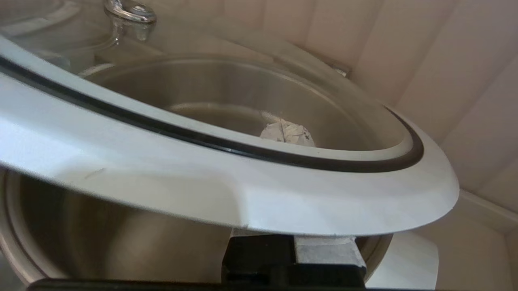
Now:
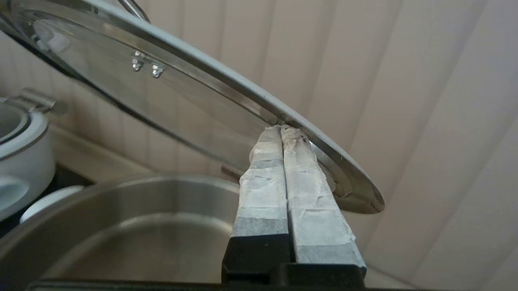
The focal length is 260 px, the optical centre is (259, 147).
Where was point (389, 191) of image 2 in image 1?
[487, 85]
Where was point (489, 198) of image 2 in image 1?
out of view
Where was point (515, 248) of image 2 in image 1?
out of view
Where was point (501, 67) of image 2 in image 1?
out of view
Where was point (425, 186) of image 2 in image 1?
out of view
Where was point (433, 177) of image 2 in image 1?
out of view
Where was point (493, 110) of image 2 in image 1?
out of view
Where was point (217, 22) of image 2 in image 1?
out of view
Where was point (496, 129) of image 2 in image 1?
out of view
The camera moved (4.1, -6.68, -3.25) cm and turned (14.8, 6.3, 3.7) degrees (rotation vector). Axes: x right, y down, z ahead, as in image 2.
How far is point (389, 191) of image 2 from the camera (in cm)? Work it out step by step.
In image 1: (487, 85)
Lens distortion: too large to triangulate
Depth: about 35.4 cm
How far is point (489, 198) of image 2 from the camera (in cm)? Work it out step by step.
In image 1: out of view, so can't triangulate
Depth: about 30.8 cm
